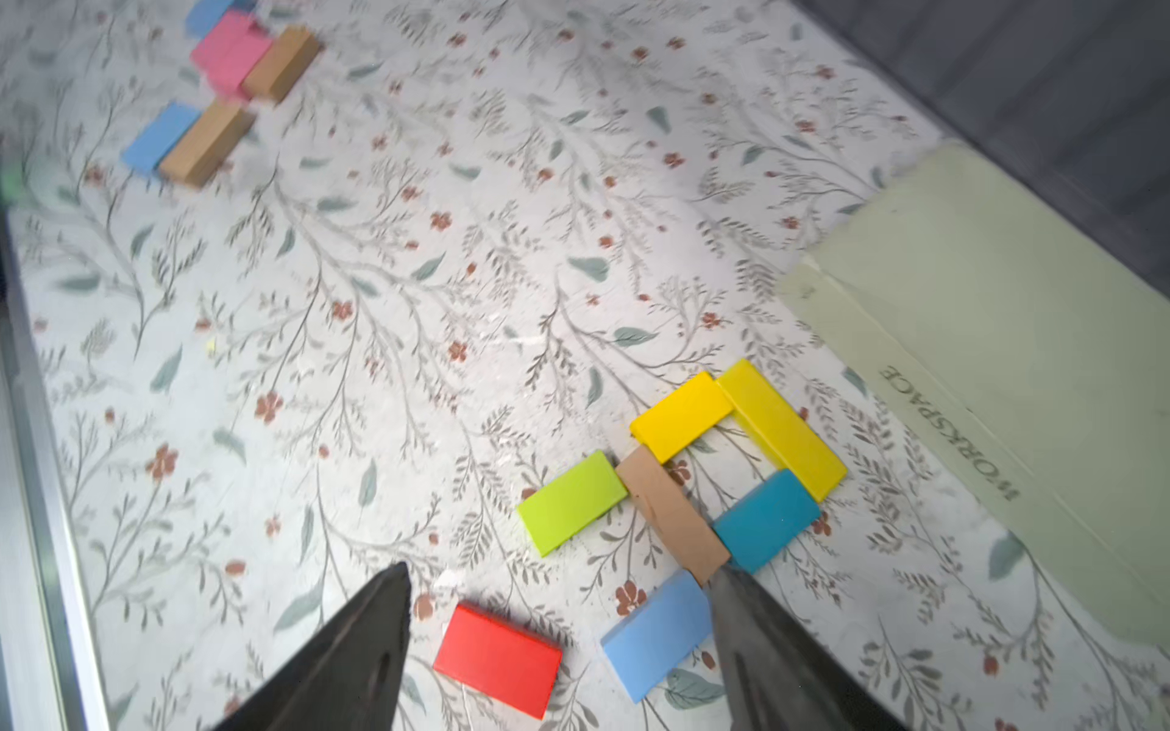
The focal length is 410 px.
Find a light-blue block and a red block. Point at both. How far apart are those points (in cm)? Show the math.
Light-blue block: pixel (664, 630), depth ≈ 21.9 cm
Red block: pixel (497, 658), depth ≈ 21.1 cm
Difference in the image plane ≈ 8.9 cm
Depth difference = 21.9 - 21.1 = 0.8 cm
Straight-line distance = √(difference in the image plane² + depth difference²) = √(8.9² + 0.8²) = 8.9 cm
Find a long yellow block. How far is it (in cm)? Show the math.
Pixel: (774, 424)
Edges: (760, 448), (797, 414)
Span in the image = √((797 - 760)² + (448 - 414)²) = 50 px
Real span ≈ 3.3 cm
Distance = focal length × real span / span in the image = 410 × 3.3 / 50 = 27.1 cm
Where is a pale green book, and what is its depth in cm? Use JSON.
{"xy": [1001, 331], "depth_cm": 26.5}
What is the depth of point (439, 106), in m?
0.359
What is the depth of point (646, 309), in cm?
30.2
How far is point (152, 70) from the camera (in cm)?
35.2
